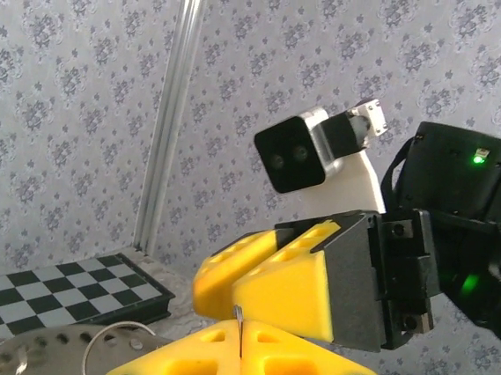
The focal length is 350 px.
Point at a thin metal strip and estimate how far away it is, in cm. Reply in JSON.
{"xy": [186, 39], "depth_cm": 77.3}
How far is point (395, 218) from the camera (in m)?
0.175
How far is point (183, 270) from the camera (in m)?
0.889
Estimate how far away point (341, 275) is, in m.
0.139
